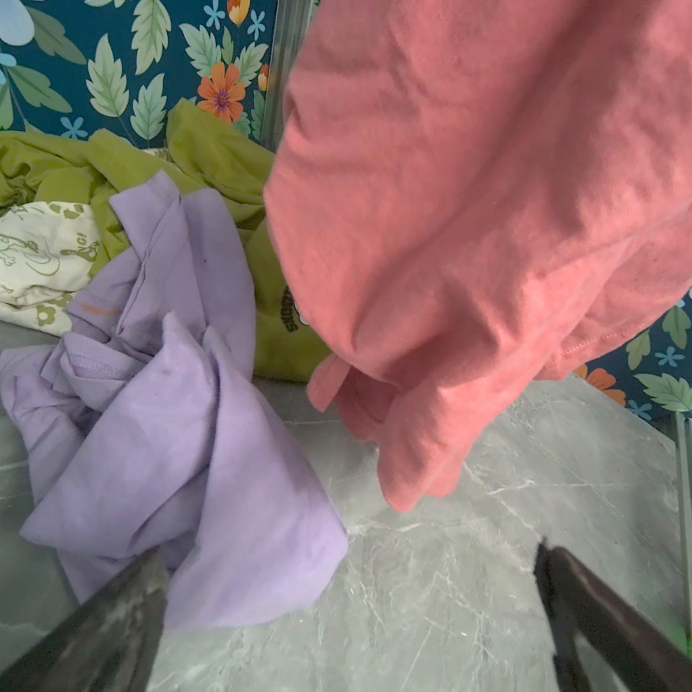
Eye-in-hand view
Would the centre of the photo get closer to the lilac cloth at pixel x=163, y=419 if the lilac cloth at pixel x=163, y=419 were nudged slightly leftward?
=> No
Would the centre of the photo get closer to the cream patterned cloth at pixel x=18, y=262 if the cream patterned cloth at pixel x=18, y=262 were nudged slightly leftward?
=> No
